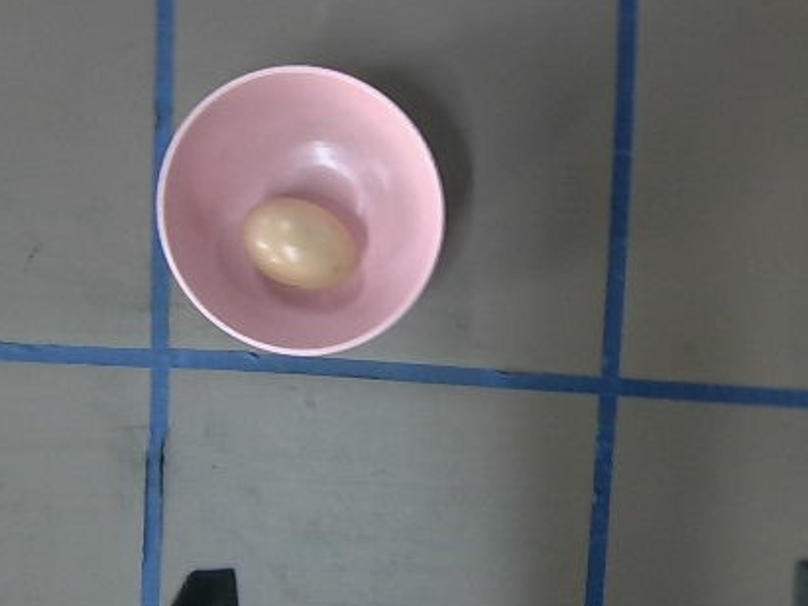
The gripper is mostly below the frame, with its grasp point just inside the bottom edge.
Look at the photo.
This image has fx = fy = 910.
gap between jaw tips and the egg?
Answer: ~31.0 cm
